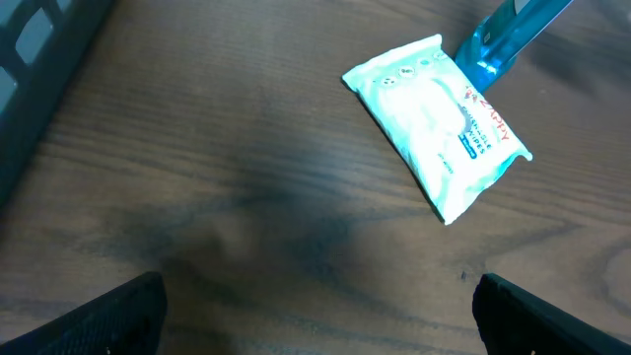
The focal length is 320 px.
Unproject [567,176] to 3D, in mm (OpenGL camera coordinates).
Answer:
(205, 2, -260)

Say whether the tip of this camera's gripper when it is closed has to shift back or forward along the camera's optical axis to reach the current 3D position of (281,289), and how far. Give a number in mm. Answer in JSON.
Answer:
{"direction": "forward", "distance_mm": 83}

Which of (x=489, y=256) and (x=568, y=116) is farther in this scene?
(x=568, y=116)

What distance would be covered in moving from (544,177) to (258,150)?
0.226 m

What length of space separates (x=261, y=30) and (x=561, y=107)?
10.88 inches

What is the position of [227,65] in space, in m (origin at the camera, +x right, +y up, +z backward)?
(-0.064, 0.080, -0.227)

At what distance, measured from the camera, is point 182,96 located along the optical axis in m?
0.210

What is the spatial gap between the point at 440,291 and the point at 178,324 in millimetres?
151

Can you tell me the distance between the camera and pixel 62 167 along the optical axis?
17.6 centimetres

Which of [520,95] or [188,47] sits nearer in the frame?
[188,47]

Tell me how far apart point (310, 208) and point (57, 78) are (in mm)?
165

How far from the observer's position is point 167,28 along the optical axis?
0.746 feet

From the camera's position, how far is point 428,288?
0.648 ft

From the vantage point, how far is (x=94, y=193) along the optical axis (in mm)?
175

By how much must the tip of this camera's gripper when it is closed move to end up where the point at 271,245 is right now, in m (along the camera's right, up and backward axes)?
(-0.026, -0.005, -0.091)

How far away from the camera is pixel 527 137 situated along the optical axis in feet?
0.876

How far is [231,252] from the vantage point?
0.589 ft

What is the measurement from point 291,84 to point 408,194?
4.52 inches

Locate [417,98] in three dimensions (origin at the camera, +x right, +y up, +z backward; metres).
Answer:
(0.067, 0.054, -0.216)

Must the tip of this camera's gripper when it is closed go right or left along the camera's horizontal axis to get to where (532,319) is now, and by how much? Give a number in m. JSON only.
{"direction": "right", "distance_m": 0.048}

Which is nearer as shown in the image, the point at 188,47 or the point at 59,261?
the point at 59,261

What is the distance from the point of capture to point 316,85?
9.37 inches

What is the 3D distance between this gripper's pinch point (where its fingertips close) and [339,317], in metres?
0.096

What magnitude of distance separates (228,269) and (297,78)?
14.2 centimetres

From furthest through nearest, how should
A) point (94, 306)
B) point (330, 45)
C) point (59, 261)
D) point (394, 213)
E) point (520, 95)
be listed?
point (520, 95) > point (330, 45) > point (394, 213) > point (59, 261) > point (94, 306)

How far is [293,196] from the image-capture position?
200mm

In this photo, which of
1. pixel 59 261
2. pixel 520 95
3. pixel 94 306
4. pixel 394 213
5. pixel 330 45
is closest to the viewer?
pixel 94 306
